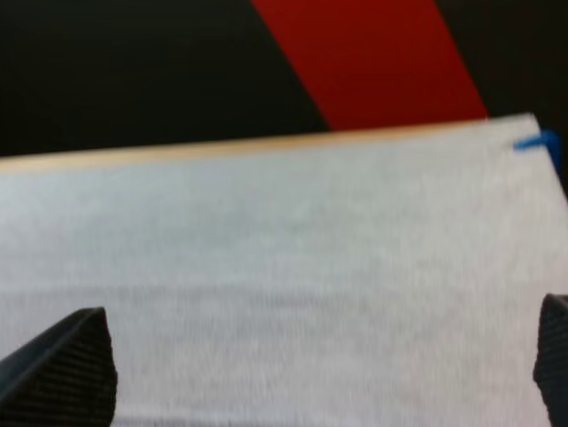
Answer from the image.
Say whether the spot at pixel (119,349) is located less than 100 centimeters from the camera that shot this.
=> yep
Say whether the spot at pixel (437,219) is located less than 110 centimeters from the camera that shot this.
=> yep
Say whether the spot at pixel (134,168) is located less than 70 centimeters from the camera that shot this.
=> nope
Say whether the spot at pixel (456,196) is located less than 30 centimeters from the camera that shot this.
=> nope
